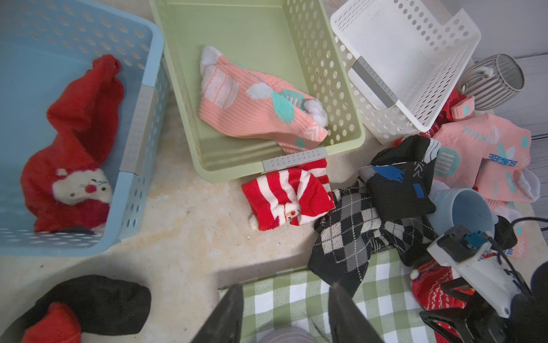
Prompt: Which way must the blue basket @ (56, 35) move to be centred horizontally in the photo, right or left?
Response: right

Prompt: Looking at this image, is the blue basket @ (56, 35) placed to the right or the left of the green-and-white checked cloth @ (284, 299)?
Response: left

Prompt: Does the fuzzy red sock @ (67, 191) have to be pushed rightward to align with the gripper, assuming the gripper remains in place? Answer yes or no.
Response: yes

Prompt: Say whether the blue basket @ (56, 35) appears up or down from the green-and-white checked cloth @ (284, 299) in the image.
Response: up

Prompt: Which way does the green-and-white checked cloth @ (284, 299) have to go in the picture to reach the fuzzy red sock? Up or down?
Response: up

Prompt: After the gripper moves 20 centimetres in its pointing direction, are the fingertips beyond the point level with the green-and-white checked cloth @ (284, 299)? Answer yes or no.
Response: yes

